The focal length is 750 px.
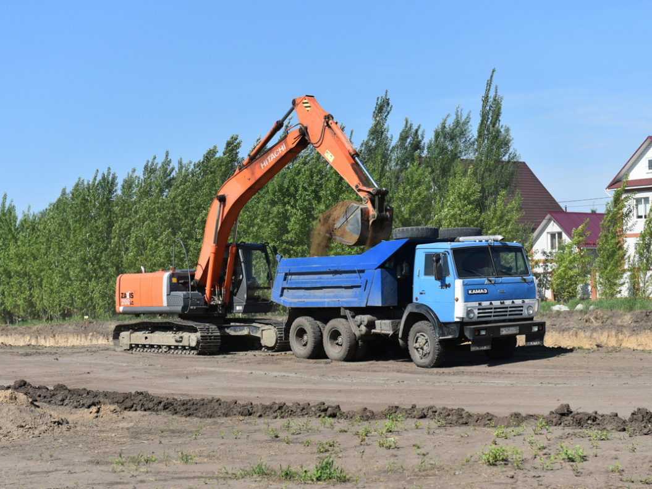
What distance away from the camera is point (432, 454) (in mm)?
8062

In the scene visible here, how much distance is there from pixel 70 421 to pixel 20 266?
34.1m

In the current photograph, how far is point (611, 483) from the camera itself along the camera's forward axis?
6.79 m

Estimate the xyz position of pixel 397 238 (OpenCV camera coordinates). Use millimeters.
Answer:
(1644, -128, 17272)

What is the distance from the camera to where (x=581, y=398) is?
11502 millimetres

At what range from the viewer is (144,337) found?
23.1m

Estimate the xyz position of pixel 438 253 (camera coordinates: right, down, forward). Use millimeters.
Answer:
(2400, 198, 16078)

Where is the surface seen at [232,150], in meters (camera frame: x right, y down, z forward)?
(-5.62, -5.65, 45.15)

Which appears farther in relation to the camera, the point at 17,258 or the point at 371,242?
the point at 17,258

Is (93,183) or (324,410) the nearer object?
(324,410)

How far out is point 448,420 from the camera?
9.82 m

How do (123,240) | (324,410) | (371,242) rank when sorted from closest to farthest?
(324,410), (371,242), (123,240)

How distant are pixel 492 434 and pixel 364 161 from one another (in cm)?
3678

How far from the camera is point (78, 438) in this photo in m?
9.94

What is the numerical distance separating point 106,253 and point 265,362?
21.1m

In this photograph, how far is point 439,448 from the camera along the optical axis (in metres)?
8.34

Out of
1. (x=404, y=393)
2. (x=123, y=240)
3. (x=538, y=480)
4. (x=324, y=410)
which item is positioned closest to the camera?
(x=538, y=480)

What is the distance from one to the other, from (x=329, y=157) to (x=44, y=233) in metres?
29.3

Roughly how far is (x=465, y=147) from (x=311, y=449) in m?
41.1

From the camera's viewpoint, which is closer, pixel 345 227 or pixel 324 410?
pixel 324 410

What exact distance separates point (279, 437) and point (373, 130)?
131ft

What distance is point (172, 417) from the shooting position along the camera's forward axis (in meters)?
11.2

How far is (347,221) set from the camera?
16.9 meters
